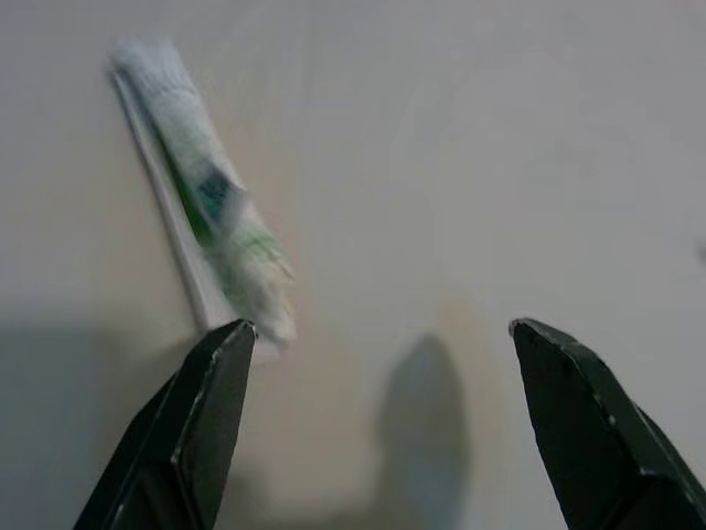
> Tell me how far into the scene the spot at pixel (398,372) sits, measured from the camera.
14.0 centimeters.
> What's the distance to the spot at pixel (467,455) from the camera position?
13.0 centimeters.
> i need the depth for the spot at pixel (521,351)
10.5 centimeters.
